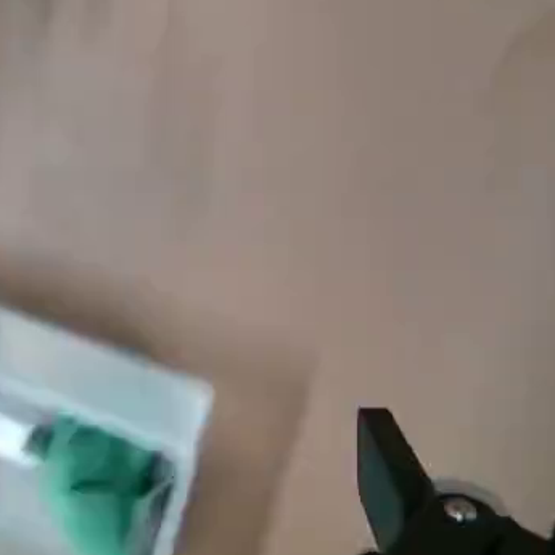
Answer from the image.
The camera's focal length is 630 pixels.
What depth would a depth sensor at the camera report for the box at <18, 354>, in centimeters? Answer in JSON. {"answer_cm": 44.9}
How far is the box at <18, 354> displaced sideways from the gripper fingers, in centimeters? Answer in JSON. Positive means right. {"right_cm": -13.4}
